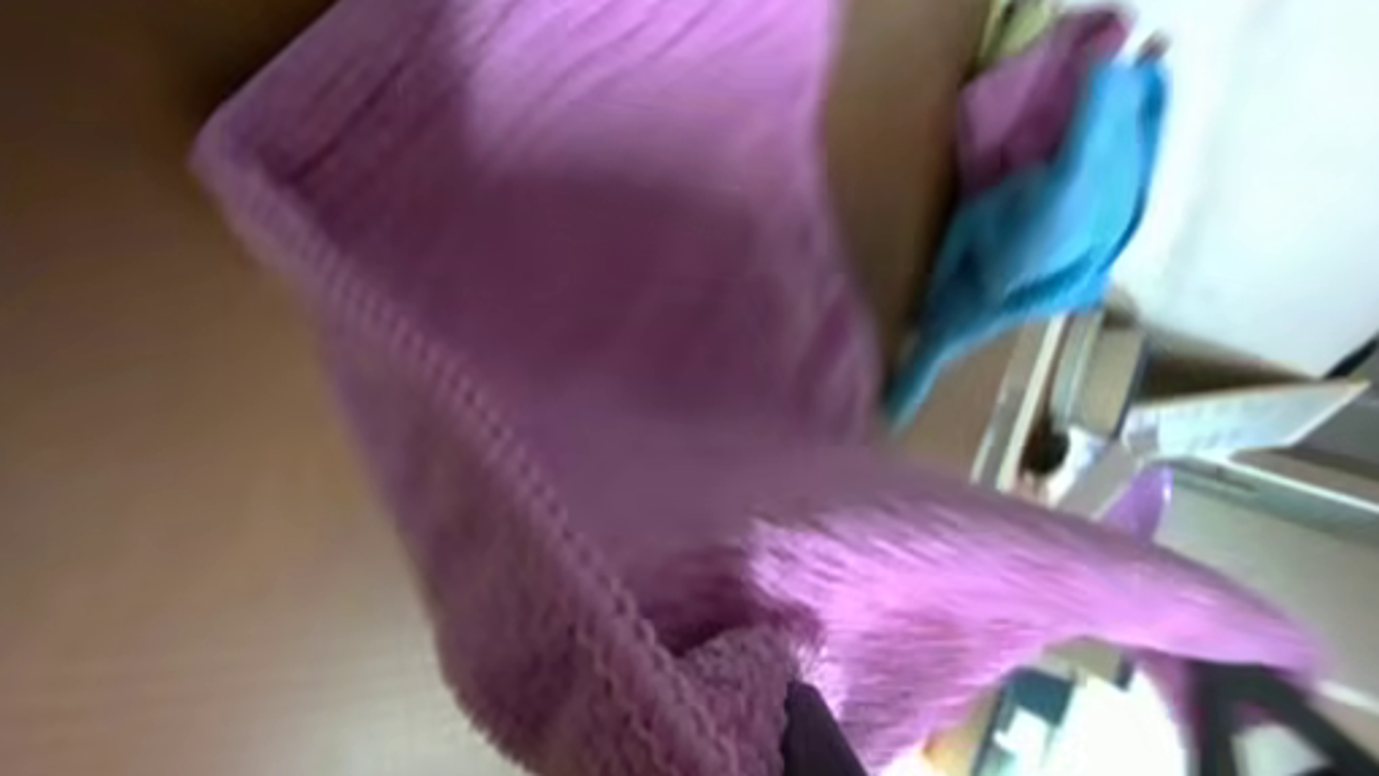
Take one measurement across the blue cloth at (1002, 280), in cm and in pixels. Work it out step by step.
True span ~ 22.9 cm
Opposite edges: (888, 398), (1160, 120)
Span in the image = sqrt((1160 - 888)**2 + (398 - 120)**2) = 389 px
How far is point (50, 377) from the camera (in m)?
0.113
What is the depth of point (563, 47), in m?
0.171
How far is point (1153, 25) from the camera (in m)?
0.636
